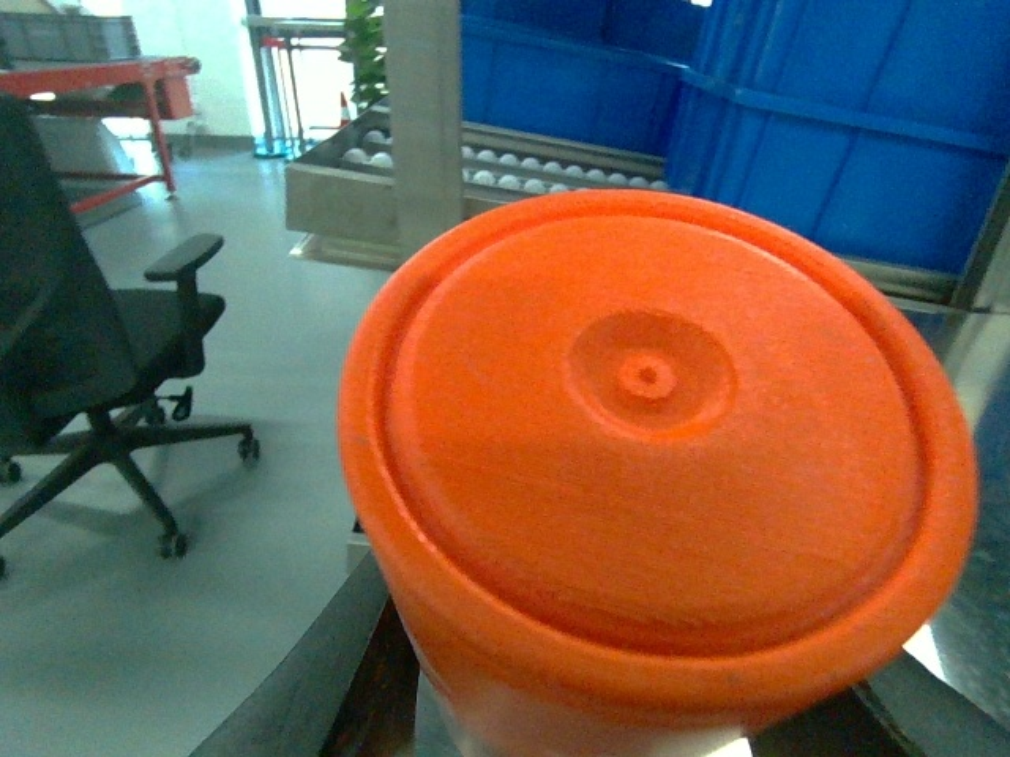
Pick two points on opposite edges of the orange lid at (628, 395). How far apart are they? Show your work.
True span: about 5.6 cm
Endpoints: (541, 198), (774, 723)
Span in the image = sqrt((774 - 541)^2 + (723 - 198)^2) = 574 px
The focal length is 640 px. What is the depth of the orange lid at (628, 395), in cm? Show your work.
Depth = focal length * true span / span in the image = 640 * 5.6 / 574 = 6.2 cm
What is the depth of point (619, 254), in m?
0.065
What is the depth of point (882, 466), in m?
0.060
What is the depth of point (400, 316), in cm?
6.4
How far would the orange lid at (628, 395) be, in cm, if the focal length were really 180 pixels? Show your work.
Depth = focal length * true span / span in the image = 180 * 5.6 / 574 = 1.8 cm
